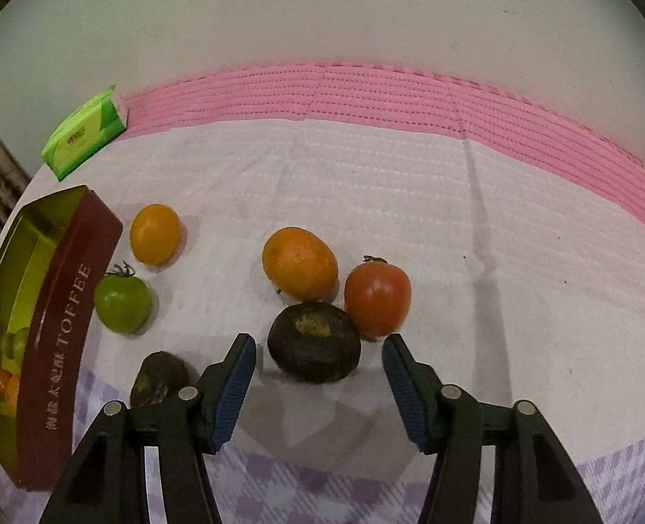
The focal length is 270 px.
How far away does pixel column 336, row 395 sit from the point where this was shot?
Pixel column 336, row 395 sits about 116 millimeters away.
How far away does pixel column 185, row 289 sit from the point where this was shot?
Pixel column 185, row 289 sits about 147 millimeters away.
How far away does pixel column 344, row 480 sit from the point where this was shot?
Pixel column 344, row 480 sits about 95 millimeters away.
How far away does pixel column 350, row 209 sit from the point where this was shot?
Pixel column 350, row 209 sits about 167 millimeters away.
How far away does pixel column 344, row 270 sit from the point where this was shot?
Pixel column 344, row 270 sits about 147 millimeters away.
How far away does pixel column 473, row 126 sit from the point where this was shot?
Pixel column 473, row 126 sits about 208 millimeters away.
